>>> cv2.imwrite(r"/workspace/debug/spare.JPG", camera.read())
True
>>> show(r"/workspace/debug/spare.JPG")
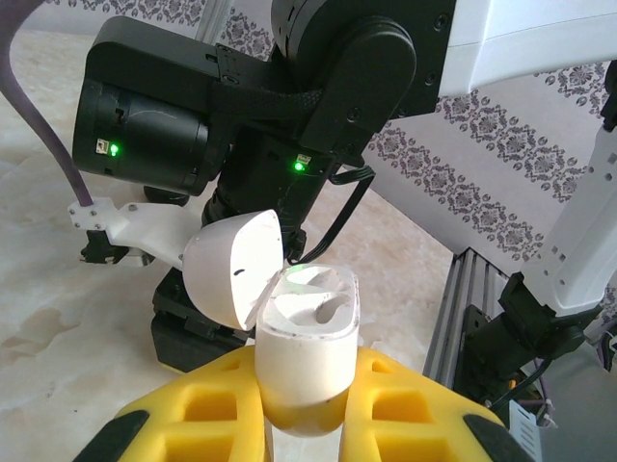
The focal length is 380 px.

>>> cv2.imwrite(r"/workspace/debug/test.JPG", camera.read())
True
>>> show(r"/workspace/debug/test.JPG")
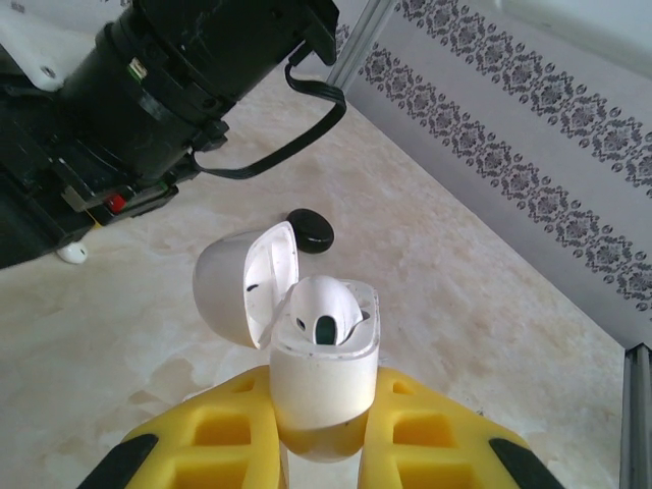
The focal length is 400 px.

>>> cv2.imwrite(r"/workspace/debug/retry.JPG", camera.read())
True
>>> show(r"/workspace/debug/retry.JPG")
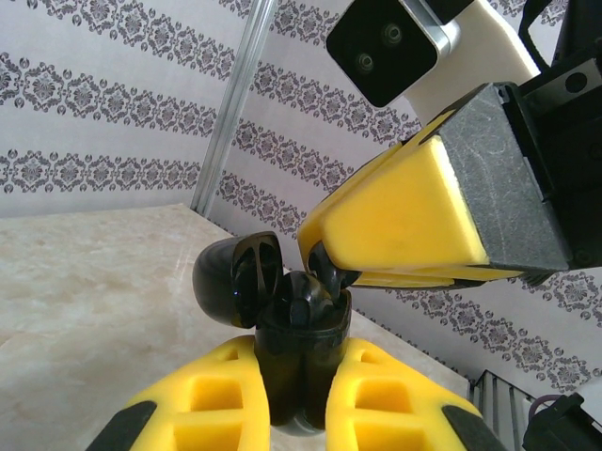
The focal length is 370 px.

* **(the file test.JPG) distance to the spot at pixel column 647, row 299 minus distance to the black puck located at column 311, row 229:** 24.8 cm
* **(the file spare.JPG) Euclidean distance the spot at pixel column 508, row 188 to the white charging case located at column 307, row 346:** 74.4 cm
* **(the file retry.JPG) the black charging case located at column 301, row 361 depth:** 7.5 cm
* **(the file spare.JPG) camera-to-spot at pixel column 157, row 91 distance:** 15.9 cm
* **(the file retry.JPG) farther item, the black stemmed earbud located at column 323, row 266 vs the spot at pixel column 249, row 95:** The spot at pixel column 249, row 95
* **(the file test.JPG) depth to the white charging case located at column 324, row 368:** 6.7 cm
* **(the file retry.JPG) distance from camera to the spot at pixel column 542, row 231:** 10.4 cm
